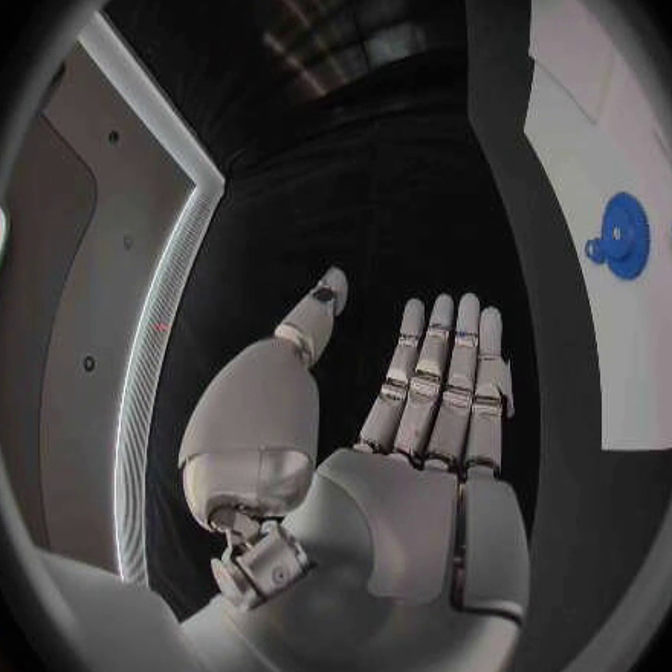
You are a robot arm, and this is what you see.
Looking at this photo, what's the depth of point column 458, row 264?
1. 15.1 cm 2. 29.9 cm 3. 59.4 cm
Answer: 3.
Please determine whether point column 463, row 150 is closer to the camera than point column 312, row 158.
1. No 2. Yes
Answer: 2.
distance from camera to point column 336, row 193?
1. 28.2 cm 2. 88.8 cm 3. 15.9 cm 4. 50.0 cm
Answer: 2.
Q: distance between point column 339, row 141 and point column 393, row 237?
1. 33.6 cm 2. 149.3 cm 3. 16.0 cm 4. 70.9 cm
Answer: 4.
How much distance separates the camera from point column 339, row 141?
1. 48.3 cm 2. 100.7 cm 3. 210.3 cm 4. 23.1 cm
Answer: 2.
